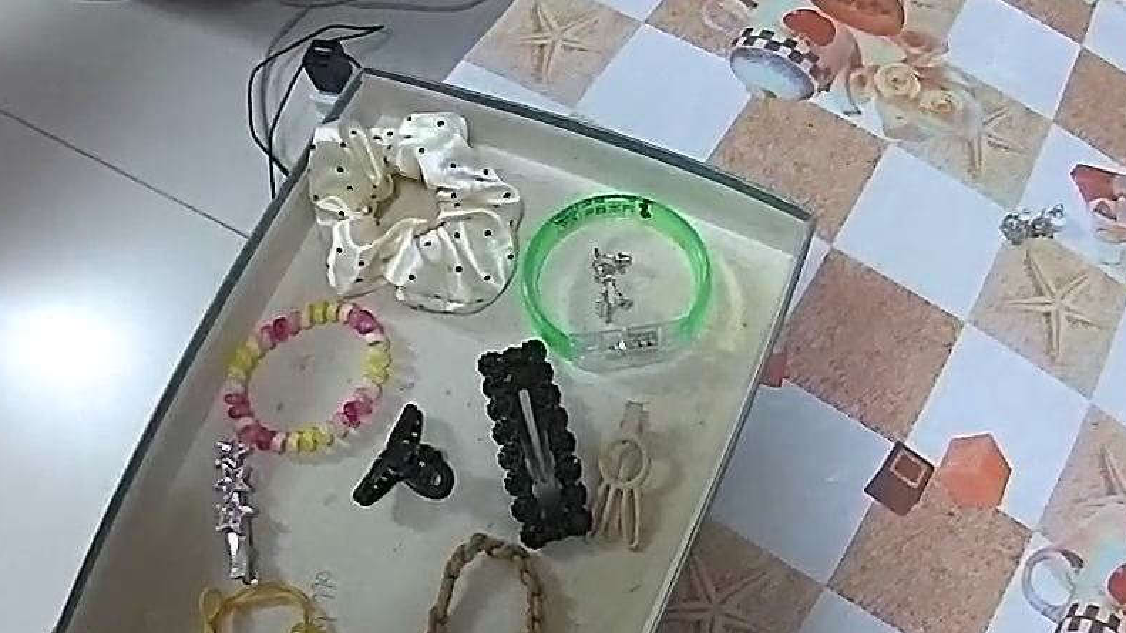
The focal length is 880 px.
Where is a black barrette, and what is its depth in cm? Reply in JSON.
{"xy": [531, 433], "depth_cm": 33.5}
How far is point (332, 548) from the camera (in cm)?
33.5
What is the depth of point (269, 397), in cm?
35.5
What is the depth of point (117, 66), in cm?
114.3
